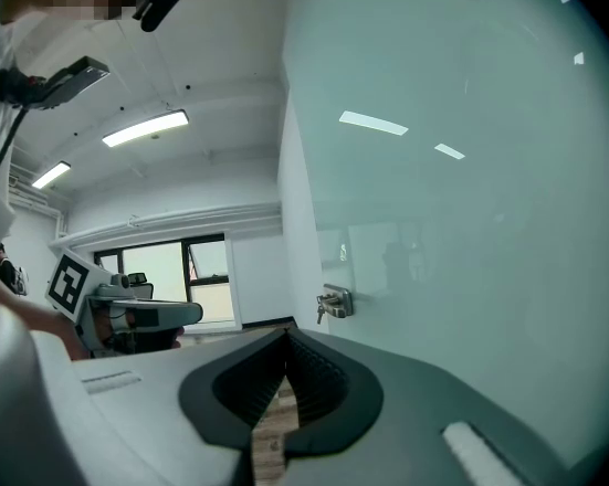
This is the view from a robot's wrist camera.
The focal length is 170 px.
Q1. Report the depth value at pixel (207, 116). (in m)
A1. About 1.73 m.

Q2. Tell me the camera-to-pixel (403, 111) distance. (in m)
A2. About 0.21 m.

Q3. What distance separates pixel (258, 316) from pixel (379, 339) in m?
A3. About 2.60 m.

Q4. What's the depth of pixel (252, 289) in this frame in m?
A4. About 2.57 m.

